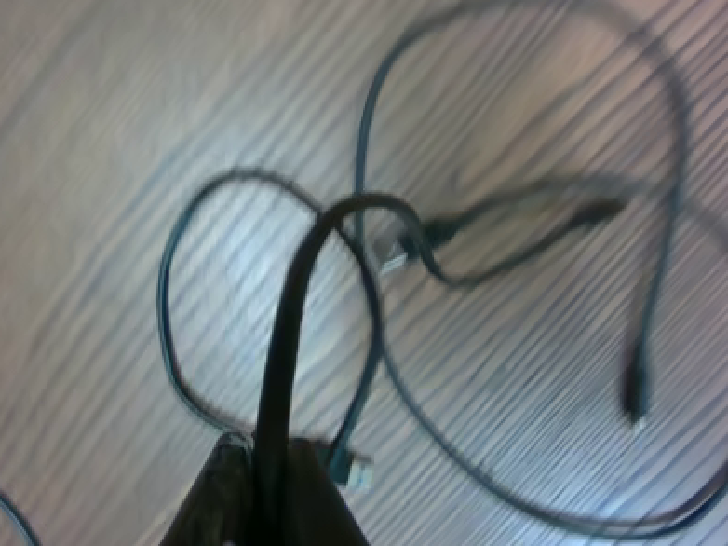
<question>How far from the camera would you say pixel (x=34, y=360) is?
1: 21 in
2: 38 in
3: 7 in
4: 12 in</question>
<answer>4</answer>
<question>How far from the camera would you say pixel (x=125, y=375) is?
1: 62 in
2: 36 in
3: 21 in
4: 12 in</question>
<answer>4</answer>
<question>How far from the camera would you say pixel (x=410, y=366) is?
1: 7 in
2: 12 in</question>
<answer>2</answer>
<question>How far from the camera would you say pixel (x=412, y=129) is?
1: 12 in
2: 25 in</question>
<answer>1</answer>
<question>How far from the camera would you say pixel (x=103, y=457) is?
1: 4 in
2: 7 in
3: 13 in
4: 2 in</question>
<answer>3</answer>
